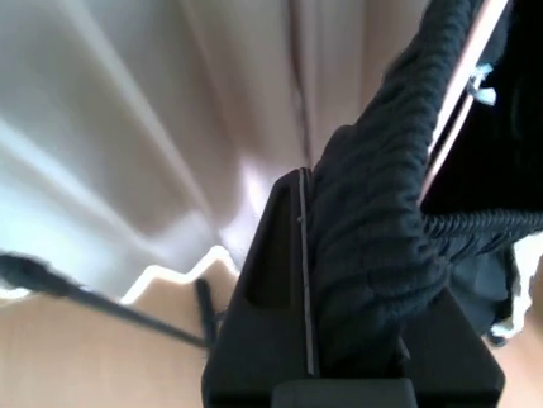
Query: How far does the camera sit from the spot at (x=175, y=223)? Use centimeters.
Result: 90.4 cm.
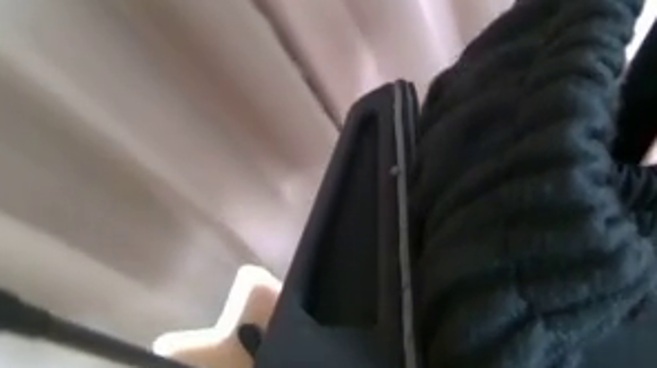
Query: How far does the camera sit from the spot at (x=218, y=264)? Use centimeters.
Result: 120.0 cm.
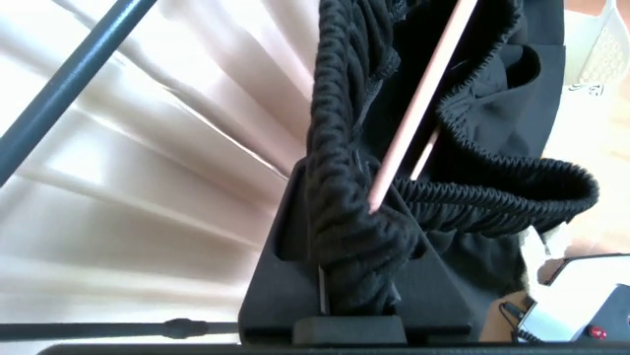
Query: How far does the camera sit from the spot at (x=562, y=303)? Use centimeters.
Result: 81.9 cm.
